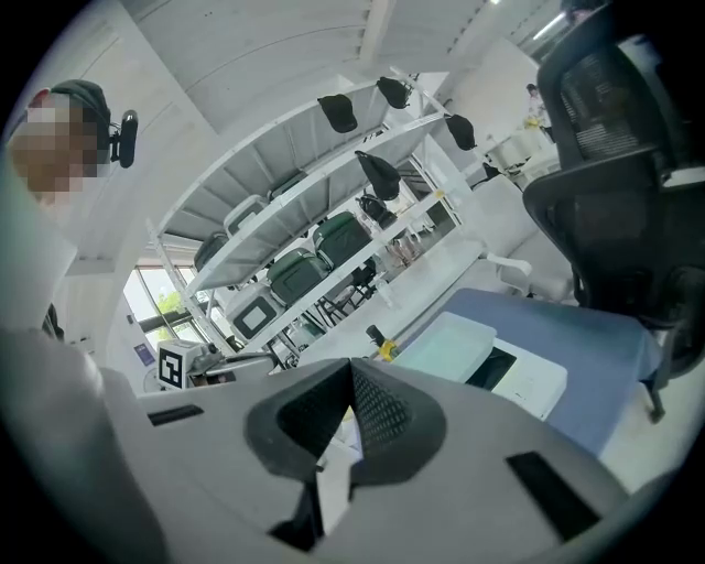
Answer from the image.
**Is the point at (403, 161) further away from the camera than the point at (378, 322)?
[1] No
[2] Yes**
[2]

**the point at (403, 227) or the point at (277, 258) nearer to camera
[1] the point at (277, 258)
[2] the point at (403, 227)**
[2]

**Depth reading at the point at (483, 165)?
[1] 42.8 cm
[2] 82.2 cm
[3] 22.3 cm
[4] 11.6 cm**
[2]

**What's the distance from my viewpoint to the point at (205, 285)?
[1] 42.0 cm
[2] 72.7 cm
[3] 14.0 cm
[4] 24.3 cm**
[2]

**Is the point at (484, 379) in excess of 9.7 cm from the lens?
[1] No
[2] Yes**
[2]

